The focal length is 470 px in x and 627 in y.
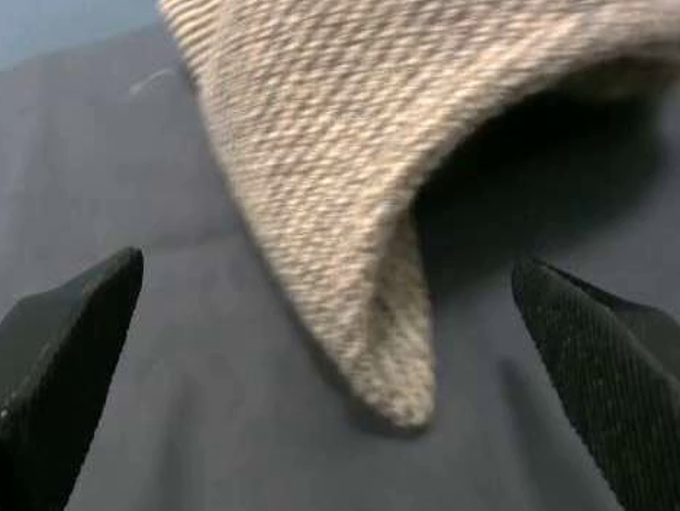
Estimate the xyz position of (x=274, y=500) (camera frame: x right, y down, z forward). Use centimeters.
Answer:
(-1.7, 4.7, 11.9)

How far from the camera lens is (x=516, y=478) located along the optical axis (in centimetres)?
11.9

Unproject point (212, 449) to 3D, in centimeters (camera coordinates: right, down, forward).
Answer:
(-3.6, 4.1, 12.8)

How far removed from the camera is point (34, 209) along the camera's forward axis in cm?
21.0

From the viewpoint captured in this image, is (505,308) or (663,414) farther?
(505,308)

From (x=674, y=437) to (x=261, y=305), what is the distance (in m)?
0.114

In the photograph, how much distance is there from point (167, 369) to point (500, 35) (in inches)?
4.82

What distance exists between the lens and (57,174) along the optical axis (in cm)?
23.1

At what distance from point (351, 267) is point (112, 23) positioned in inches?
21.46

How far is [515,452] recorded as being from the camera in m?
0.123

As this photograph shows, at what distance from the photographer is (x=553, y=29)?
0.128 m

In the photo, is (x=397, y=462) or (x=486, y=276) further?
(x=486, y=276)

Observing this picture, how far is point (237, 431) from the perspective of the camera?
13.1 cm

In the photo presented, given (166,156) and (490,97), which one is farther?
(166,156)

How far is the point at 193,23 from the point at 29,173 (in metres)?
0.108

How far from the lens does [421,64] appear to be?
0.442 ft

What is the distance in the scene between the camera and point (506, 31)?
131mm

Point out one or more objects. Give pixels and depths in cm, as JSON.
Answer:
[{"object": "garment", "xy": [408, 137], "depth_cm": 12.6}]
